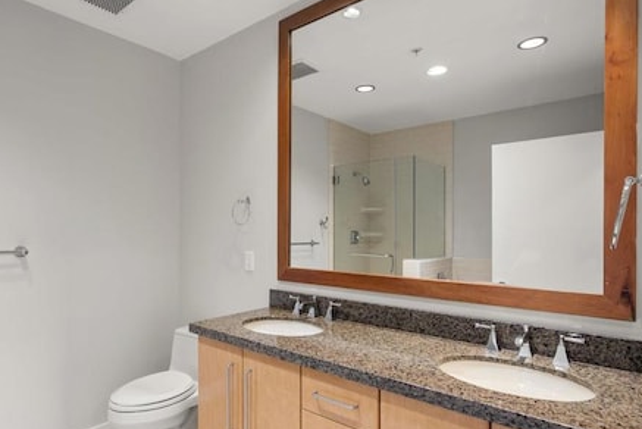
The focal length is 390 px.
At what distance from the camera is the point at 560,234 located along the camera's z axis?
4.77 ft

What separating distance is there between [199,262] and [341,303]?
3.84 feet

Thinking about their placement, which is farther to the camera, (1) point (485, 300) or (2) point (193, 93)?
(2) point (193, 93)

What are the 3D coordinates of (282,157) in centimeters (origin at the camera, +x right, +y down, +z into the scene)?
(-22, -31, 216)

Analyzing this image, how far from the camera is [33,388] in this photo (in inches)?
77.2

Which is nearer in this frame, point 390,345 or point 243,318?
point 390,345

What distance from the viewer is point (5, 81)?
190 centimetres

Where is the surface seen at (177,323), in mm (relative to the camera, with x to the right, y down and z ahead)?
(-1033, 779, 2693)

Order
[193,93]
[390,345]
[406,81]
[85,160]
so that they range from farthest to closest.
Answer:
[193,93] > [85,160] > [406,81] > [390,345]

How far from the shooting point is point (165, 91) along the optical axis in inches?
105

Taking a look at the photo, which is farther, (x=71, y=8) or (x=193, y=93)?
(x=193, y=93)

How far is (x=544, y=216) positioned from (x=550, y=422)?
785 millimetres

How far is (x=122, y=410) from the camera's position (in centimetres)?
180

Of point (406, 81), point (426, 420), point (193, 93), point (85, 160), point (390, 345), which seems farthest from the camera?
point (193, 93)

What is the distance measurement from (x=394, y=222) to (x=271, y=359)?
2.63 ft

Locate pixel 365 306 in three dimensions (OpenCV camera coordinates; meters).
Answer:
(0.19, 0.42, 1.83)

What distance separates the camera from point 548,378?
1.28 meters

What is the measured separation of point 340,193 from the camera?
2.03 metres

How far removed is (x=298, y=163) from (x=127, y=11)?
130cm

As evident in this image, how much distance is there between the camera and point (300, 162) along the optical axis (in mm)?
2127

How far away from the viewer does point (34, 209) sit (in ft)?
6.56

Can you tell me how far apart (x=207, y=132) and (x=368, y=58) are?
118 centimetres

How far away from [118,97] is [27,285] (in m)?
1.25
